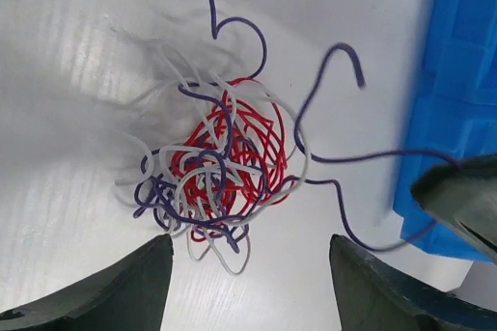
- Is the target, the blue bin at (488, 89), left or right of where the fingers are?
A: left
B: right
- B
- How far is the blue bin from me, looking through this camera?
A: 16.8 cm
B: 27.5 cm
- B
